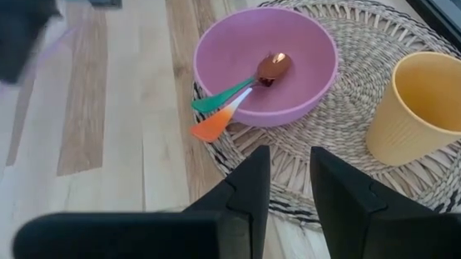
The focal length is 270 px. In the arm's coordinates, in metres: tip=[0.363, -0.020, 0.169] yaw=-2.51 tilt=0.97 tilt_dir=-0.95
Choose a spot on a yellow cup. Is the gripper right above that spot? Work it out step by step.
Yellow cup: pixel (437, 107)
Going straight down, the gripper lands at: (273, 236)
Offset right in the picture ≈ 0.156 m
Offset up in the picture ≈ 0.104 m
Picture right, in the arm's axes = (cos(yaw), sin(yaw)) = (cos(-2.51), sin(-2.51)) = (-0.807, -0.590)
Picture up, in the arm's axes = (-sin(yaw), cos(yaw)) = (0.590, -0.807)
Move = offset right × picture right + offset up × picture up = 0.156 × (-0.807, -0.590) + 0.104 × (0.590, -0.807) = (-0.065, -0.176) m
Goal = tip + move = (0.363, -0.020) + (-0.065, -0.176) = (0.298, -0.196) m
Distance to move = √((-0.065)² + (-0.176)²) = 0.188 m
Lined up (within 0.02 m)? 0.188 ≥ 0.02, so no
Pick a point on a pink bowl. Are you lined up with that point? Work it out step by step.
Pink bowl: pixel (260, 31)
Going straight down, the gripper lands at: (273, 236)
Offset right in the picture ≈ -0.017 m
Offset up in the picture ≈ 0.223 m
Picture right, in the arm's axes = (cos(yaw), sin(yaw)) = (cos(-2.51), sin(-2.51)) = (-0.807, -0.590)
Picture up, in the arm's axes = (-sin(yaw), cos(yaw)) = (0.590, -0.807)
Move = offset right × picture right + offset up × picture up = -0.017 × (-0.807, -0.590) + 0.223 × (0.590, -0.807) = (0.145, -0.170) m
Goal = tip + move = (0.363, -0.020) + (0.145, -0.170) = (0.508, -0.190) m
Distance to move = √(0.145² + (-0.170)²) = 0.223 m
Lined up (within 0.02 m)? 0.223 ≥ 0.02, so no
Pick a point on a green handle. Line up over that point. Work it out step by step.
Green handle: pixel (208, 104)
Going straight down, the gripper lands at: (273, 236)
Offset right in the picture ≈ -0.061 m
Offset up in the picture ≈ 0.093 m
Picture right, in the arm's axes = (cos(yaw), sin(yaw)) = (cos(-2.51), sin(-2.51)) = (-0.807, -0.590)
Picture up, in the arm's axes = (-sin(yaw), cos(yaw)) = (0.590, -0.807)
Move = offset right × picture right + offset up × picture up = -0.061 × (-0.807, -0.590) + 0.093 × (0.590, -0.807) = (0.104, -0.039) m
Goal = tip + move = (0.363, -0.020) + (0.104, -0.039) = (0.467, -0.059) m
Distance to move = √(0.104² + (-0.039)²) = 0.111 m
Lined up before moving (within 0.02 m)? 0.111 ≥ 0.02, so no
